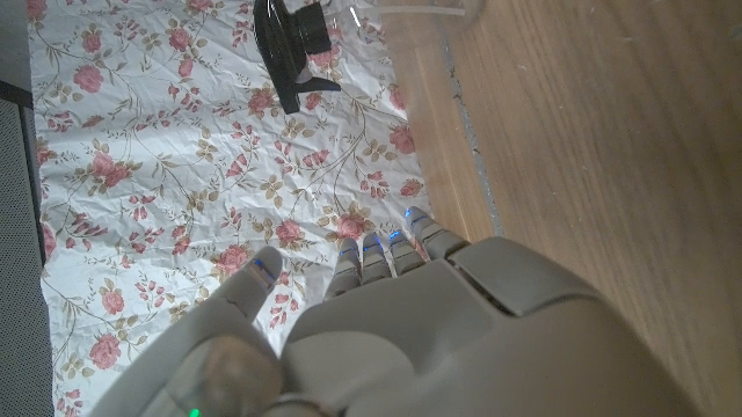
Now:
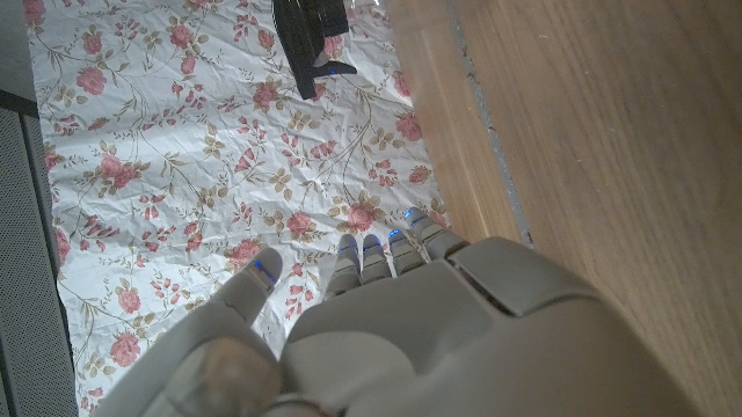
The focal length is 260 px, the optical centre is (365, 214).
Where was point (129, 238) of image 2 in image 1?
[116, 238]
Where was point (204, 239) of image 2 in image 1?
[192, 242]
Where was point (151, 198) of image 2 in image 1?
[141, 199]
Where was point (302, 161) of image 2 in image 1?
[293, 169]
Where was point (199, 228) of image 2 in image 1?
[188, 232]
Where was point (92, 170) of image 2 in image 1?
[83, 168]
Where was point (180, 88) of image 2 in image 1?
[176, 90]
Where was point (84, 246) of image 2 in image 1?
[69, 244]
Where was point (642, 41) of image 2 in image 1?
[610, 83]
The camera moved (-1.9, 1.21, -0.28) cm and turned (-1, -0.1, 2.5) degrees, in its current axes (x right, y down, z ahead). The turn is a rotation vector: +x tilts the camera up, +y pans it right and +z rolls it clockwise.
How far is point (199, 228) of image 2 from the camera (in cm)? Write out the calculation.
In image 1: (188, 232)
Lens distortion: small
With the camera's turn undone = (188, 232) rotated by (1, 0.1, -2.5) degrees = (190, 235)
Shift in x = 190 - 199 = -9 px, too small to triangulate
Estimated depth ≈ 52.4 cm
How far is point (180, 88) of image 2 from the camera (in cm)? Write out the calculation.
In image 1: (176, 90)
Lens distortion: small, but non-square pixels can throw off triangulation
Estimated depth ≈ 58.6 cm
